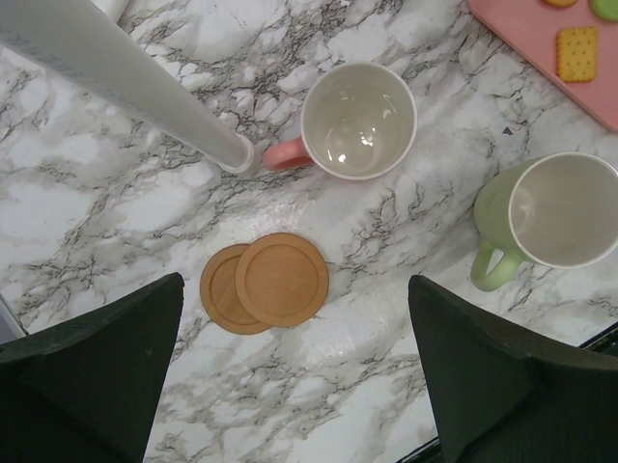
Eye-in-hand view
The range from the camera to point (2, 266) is 0.39 meters.
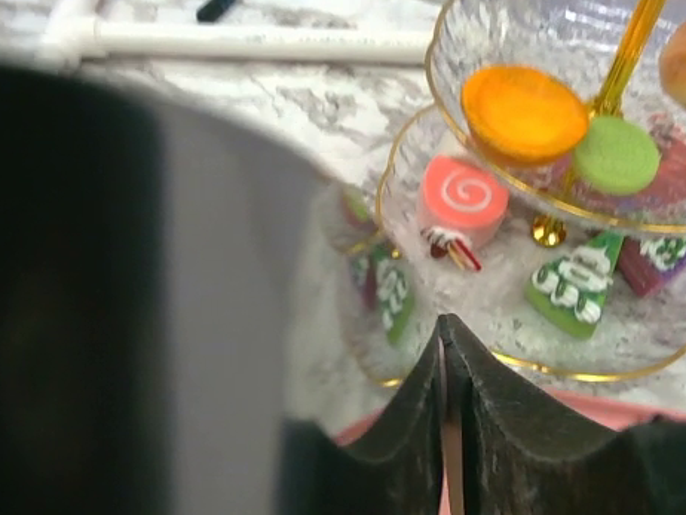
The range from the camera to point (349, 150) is 0.45 meters.
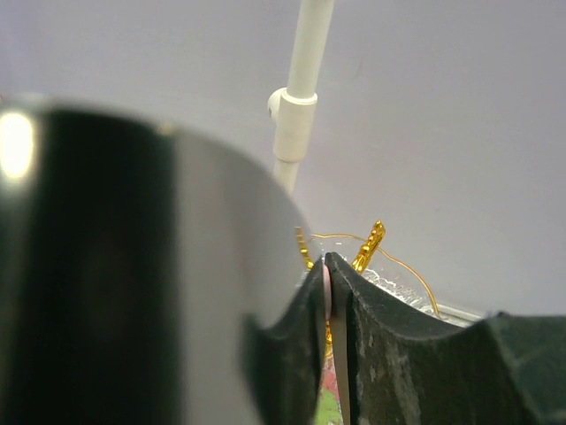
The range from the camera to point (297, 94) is 0.31 meters.
